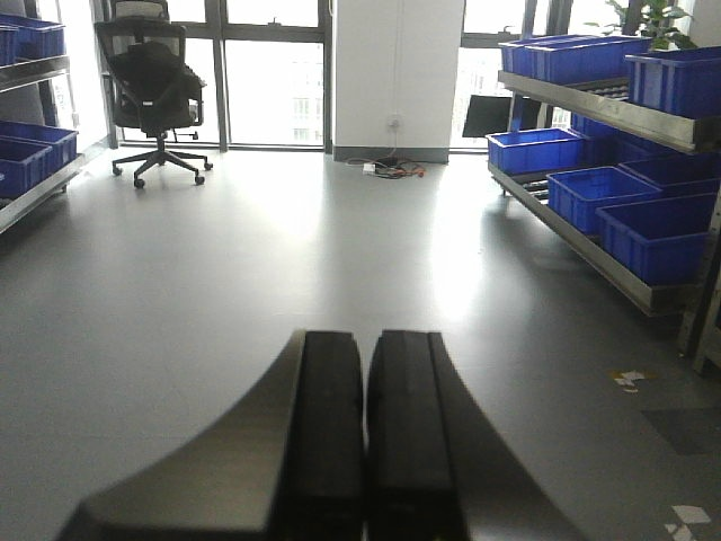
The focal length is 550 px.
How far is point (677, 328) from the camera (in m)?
1.998
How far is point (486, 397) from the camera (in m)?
1.621
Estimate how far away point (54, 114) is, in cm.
321.8
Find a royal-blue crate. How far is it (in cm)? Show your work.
Position in the image: (665, 247)
Edge pixels: (604, 248), (705, 237)
Size in pixels = sqrt((705 - 604)^2 + (248 - 237)^2) = 102 px
Physical size: about 33.0 cm
Depth = focal length * physical size / size in pixels = 550 * 33.0 / 102 = 177.9 cm
